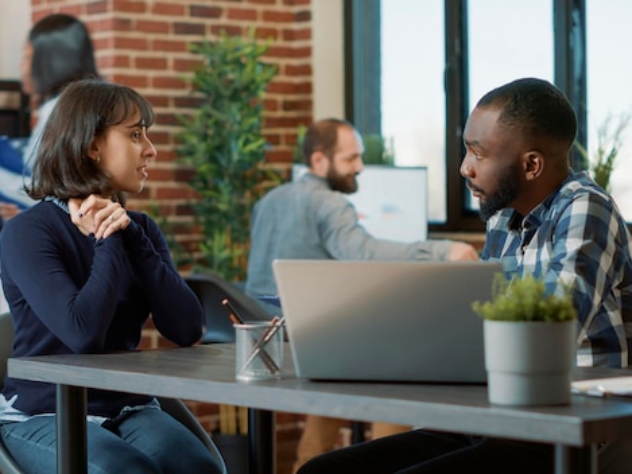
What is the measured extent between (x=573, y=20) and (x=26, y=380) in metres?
3.42

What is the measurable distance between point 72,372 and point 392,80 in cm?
402

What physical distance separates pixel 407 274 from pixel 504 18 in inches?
158

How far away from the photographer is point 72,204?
9.70 ft

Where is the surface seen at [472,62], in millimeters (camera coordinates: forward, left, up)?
(6022, -667, 744)

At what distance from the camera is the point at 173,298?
2995 millimetres

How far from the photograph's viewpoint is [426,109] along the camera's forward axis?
6180 millimetres

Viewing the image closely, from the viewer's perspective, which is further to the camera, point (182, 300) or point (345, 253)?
point (345, 253)

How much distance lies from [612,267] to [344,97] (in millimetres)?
3948

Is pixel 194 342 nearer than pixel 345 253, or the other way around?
pixel 194 342

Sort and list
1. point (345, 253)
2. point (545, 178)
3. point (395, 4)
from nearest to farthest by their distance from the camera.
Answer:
point (545, 178), point (345, 253), point (395, 4)

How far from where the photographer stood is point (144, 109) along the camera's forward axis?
121 inches

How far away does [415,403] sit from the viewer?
194cm

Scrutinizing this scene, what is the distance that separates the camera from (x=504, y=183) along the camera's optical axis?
2.66 meters

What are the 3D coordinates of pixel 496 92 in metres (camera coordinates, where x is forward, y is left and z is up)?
(2.67, -0.34, 0.27)

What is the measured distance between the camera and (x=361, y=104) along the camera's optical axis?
6.39m

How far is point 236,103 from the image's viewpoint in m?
5.72

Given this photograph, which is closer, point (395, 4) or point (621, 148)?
point (621, 148)

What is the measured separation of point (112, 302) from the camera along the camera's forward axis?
2.79 meters

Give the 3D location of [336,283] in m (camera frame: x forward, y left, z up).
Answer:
(2.12, -0.03, -0.07)

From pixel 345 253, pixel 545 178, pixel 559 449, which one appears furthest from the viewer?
pixel 345 253

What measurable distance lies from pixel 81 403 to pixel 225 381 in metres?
0.44

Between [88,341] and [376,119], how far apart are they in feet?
12.4
